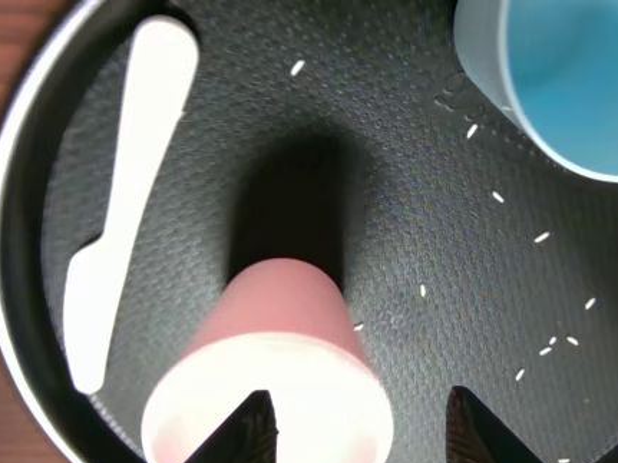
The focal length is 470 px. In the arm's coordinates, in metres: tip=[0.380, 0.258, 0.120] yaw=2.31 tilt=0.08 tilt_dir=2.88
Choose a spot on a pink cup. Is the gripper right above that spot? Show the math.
Pink cup: at (276, 343)
Spot straight below the gripper: (341, 230)
Error right in the image: about -0.022 m
Error up in the image: about -0.006 m
Image right, in the arm's axes = (cos(yaw), sin(yaw)) = (cos(2.31), sin(2.31)) = (-0.674, 0.739)
Image up, in the arm's axes = (-sin(yaw), cos(yaw)) = (-0.739, -0.674)
Move = error right * image right + error up * image up = -0.022 * (-0.674, 0.739) + (-0.006) * (-0.739, -0.674) = (0.019, -0.012) m
Target = tip + move = (0.380, 0.258) + (0.019, -0.012) = (0.399, 0.246) m
Length of the move = sqrt(0.019^2 + (-0.012)^2) = 0.022 m
Lined up (within 0.02 m)? 0.022 >= 0.02, so no
